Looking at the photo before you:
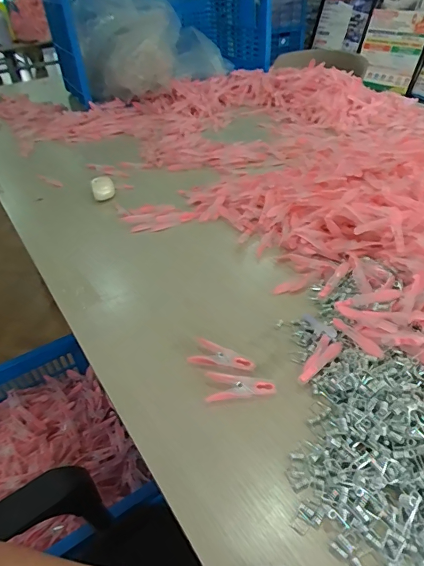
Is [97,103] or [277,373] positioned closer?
[277,373]

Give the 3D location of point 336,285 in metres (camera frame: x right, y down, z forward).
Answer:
(0.174, 0.003, 0.555)

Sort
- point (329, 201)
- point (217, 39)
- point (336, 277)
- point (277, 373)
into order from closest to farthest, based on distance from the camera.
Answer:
point (277, 373) → point (336, 277) → point (329, 201) → point (217, 39)

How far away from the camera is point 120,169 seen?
2.929ft

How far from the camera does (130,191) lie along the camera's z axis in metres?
0.81

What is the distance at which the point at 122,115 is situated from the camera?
3.431 ft

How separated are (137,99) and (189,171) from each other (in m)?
0.39

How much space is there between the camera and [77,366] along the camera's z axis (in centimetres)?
98.6

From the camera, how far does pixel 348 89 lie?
3.526 feet

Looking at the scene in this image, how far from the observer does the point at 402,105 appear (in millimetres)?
1081

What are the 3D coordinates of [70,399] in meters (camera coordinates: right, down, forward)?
(-0.319, 0.264, 0.897)

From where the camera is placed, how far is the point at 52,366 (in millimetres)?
961

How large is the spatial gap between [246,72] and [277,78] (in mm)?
108

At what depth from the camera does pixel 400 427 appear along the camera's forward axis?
0.38 meters

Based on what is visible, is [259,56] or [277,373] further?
[259,56]

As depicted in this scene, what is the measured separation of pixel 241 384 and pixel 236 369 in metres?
0.03

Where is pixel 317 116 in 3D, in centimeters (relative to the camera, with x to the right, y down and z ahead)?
(27.5, -43.4, 103.7)

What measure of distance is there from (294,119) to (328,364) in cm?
81.1

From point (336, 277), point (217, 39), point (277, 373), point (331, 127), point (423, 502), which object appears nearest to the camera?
point (423, 502)

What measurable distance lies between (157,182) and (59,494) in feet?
1.98

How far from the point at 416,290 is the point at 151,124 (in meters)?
0.81

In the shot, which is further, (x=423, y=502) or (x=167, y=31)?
(x=167, y=31)

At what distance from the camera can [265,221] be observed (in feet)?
2.17
